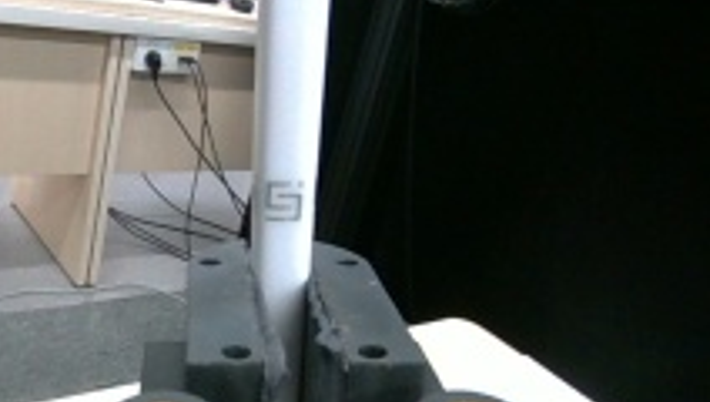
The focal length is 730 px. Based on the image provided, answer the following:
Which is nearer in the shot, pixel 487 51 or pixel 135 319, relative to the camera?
pixel 487 51

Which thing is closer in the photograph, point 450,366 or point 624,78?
point 450,366

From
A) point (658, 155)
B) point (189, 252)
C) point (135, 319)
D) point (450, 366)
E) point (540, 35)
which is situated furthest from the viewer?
point (189, 252)

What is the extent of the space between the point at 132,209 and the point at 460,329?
1824 millimetres

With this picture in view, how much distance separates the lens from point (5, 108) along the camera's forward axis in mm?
1521

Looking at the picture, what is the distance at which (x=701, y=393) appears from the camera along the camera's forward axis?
130.4cm

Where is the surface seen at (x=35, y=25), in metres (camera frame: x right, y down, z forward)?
(-0.670, -0.374, 1.459)

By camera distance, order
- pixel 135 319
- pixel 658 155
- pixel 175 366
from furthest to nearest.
pixel 135 319, pixel 658 155, pixel 175 366

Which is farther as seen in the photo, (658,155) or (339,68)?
(339,68)

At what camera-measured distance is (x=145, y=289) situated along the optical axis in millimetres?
1945

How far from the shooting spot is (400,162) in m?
1.720

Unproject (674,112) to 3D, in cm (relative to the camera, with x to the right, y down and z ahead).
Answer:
(51.3, -14.2, 132.6)

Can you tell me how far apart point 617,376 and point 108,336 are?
1.103 m

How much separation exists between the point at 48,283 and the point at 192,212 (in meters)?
0.695

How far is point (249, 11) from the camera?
6.347ft

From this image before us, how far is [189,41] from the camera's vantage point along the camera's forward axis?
173.6 centimetres

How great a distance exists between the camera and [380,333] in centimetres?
8.4

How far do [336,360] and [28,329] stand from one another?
1.741 meters

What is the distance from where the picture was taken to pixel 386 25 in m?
1.614

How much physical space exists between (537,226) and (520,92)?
10.26 inches

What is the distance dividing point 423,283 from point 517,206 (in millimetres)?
295

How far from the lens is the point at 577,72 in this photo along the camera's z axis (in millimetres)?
1431

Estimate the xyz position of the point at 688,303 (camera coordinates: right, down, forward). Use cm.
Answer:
(53.9, 17.3, 131.5)
